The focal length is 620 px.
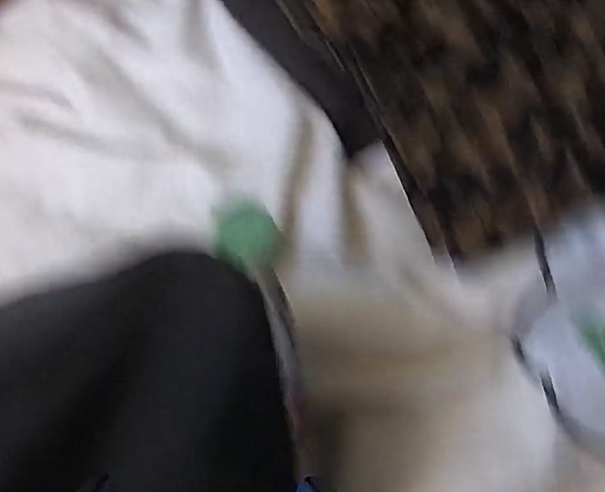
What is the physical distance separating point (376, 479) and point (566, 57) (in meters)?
0.201

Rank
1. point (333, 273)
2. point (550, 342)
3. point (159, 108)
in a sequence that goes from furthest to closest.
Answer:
point (159, 108) → point (333, 273) → point (550, 342)

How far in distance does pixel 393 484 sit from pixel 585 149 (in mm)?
161

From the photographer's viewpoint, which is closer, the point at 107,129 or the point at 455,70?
the point at 455,70

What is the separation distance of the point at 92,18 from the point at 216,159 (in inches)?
6.06

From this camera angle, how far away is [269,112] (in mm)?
307

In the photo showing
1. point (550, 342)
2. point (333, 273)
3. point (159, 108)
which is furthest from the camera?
point (159, 108)

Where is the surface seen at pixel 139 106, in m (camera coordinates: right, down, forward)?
(-0.092, -0.083, 0.348)

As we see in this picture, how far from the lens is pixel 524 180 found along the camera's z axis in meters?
0.254

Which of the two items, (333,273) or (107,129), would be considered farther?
(107,129)

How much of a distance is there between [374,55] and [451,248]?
0.088m

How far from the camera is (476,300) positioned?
256 mm

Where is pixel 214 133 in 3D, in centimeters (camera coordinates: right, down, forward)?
(-4.5, -6.0, 32.4)

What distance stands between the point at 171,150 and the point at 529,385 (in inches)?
8.38

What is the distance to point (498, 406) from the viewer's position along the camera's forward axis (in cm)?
24.0

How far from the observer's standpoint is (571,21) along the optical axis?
0.832ft

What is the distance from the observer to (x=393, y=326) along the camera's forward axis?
262mm

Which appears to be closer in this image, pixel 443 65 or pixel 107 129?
pixel 443 65

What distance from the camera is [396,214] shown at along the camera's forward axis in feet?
0.933

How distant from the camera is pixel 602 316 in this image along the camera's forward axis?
0.241m

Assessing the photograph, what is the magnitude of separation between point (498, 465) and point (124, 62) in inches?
11.93

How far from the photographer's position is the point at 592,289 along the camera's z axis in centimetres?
24.6

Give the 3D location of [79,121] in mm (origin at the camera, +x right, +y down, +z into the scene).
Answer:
(-132, -78, 357)
